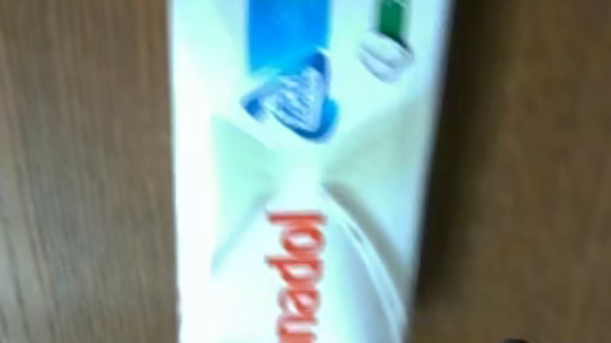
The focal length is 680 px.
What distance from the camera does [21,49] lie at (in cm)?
14.9

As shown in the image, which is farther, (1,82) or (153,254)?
(153,254)

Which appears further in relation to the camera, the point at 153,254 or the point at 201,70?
the point at 153,254

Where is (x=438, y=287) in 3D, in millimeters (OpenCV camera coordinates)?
(33, 30, 189)

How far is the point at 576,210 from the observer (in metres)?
0.18

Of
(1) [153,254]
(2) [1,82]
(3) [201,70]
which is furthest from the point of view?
(1) [153,254]

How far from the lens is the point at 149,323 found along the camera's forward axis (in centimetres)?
18.5

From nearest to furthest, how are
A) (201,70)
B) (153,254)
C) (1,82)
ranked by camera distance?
(201,70)
(1,82)
(153,254)

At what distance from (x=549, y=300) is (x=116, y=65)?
12.7cm

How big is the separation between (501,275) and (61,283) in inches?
4.54

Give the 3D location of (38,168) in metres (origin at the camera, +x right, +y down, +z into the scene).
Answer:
(-0.067, -0.001, 0.162)

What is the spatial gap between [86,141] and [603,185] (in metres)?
0.13

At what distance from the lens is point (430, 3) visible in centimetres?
13.1

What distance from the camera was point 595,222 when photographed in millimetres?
185

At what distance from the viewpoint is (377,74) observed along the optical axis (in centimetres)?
13.4

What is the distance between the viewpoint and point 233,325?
0.510ft

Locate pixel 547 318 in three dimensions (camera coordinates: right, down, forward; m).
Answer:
(0.062, 0.039, 0.197)

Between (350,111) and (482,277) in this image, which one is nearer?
(350,111)

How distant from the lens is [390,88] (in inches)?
5.35

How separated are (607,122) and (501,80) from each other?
0.091 feet

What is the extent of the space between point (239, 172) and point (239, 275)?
25 mm

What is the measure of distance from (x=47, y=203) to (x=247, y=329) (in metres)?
0.06

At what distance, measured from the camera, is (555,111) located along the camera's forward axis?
171 millimetres
